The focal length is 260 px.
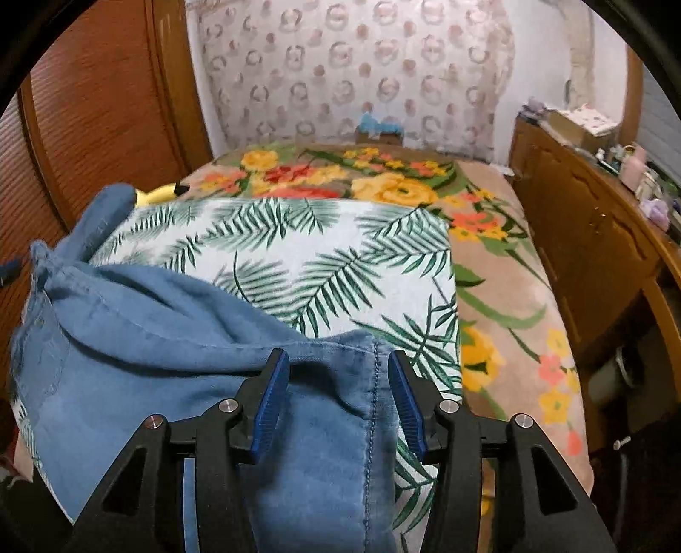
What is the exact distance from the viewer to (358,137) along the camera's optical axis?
60.31 inches

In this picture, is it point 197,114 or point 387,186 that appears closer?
point 387,186

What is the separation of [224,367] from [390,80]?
70.29 inches

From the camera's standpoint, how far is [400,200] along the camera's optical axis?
724mm

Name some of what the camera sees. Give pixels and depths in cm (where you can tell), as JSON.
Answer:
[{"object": "pants", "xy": [149, 340]}, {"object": "floral blanket", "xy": [383, 183], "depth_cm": 80.7}]

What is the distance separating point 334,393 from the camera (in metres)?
0.130

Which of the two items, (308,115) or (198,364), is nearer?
(198,364)

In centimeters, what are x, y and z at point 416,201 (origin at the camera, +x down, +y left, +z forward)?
(-26.4, -21.9, 72.1)

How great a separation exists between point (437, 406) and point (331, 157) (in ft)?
3.644

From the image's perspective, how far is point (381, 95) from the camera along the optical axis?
4.312 feet

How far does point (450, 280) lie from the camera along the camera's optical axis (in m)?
0.209

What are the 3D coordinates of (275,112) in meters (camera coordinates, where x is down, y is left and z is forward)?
(-1.269, 0.480, 1.500)

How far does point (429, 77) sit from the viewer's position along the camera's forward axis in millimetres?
1153

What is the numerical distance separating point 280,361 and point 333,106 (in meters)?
1.819

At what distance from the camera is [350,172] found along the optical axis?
88.2 centimetres

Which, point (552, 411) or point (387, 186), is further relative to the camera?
point (387, 186)

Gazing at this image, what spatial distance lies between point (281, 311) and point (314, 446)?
107 millimetres

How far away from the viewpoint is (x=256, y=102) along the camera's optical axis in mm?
1449
